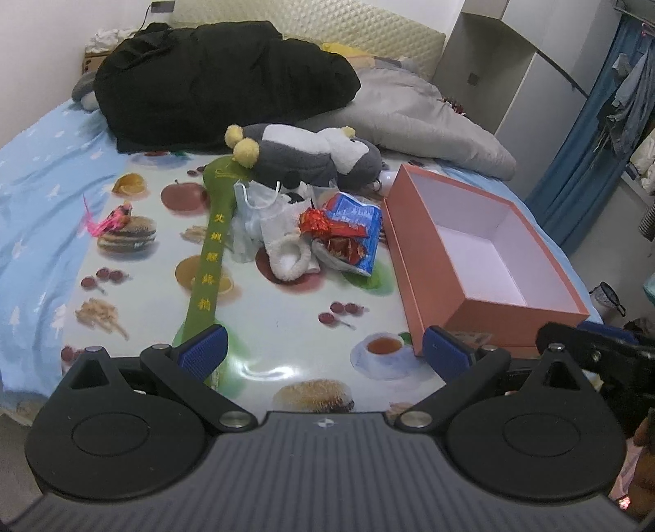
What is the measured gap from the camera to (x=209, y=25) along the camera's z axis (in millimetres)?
652

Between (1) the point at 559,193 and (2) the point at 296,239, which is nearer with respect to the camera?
(2) the point at 296,239

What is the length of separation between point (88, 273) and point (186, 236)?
166 millimetres

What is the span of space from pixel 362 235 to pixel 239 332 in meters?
0.22

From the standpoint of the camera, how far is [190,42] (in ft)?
1.84

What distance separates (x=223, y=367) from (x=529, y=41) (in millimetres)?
2253

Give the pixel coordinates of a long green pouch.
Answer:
(209, 254)

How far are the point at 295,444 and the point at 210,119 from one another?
0.67 meters

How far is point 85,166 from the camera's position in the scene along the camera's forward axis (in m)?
0.47

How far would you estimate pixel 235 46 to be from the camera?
604 millimetres

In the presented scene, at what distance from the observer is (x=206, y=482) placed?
39 mm

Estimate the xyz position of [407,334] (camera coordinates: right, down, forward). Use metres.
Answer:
(0.114, 0.110, 0.418)

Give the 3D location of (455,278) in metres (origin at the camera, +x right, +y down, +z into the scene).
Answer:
(0.152, 0.025, 0.340)

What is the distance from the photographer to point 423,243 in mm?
435

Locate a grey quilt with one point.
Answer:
[414,119]

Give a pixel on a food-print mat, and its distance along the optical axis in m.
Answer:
(287, 327), 0.374 m

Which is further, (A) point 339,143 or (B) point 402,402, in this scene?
(A) point 339,143

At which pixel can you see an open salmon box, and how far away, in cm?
(483,254), 63.8 cm

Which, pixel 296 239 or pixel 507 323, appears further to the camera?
pixel 296 239

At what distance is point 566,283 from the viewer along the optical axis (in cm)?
44.0

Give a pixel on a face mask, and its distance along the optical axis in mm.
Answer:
(254, 205), 421 mm

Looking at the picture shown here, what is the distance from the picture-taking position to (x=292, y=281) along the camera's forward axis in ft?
1.42

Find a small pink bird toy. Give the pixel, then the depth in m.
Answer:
(113, 217), 0.384 m
